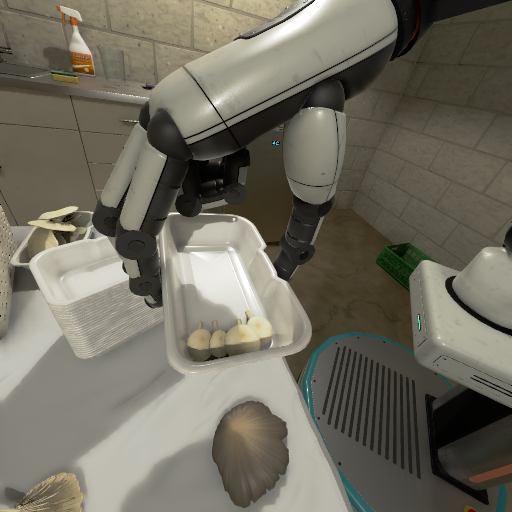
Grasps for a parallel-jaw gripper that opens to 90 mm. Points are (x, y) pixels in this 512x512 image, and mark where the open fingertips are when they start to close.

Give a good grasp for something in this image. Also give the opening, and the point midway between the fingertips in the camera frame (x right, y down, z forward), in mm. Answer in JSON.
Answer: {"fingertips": [[233, 406], [269, 499]], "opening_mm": 90, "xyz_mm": [-7, 212, 265]}

